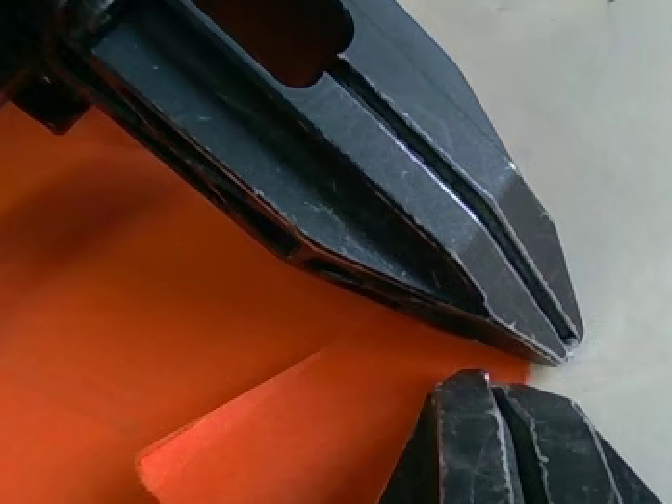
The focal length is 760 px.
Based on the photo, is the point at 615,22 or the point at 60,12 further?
the point at 615,22

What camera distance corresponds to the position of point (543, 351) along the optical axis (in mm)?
102

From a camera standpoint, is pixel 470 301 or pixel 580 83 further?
pixel 580 83

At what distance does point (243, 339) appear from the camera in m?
0.112

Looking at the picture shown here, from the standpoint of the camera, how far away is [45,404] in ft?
0.355

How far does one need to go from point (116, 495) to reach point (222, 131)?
48mm

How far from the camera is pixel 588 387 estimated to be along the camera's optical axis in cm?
10.6

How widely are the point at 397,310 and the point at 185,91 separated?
0.042m

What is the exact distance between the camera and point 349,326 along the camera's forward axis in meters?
0.113

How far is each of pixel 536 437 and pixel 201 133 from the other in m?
0.052

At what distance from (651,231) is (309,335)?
0.058 metres

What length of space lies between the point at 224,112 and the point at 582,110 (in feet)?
0.238

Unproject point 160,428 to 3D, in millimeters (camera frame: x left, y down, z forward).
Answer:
(24, 24, 105)

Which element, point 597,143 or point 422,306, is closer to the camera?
point 422,306

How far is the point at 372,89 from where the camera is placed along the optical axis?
9.3cm

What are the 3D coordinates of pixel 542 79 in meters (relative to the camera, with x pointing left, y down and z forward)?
(-0.039, -0.032, 0.141)

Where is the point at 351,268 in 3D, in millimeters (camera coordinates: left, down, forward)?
(-2, 2, 97)

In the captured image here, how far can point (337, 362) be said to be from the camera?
109 millimetres

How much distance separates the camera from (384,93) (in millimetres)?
93

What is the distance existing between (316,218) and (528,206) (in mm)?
28

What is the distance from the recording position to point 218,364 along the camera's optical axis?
110 millimetres
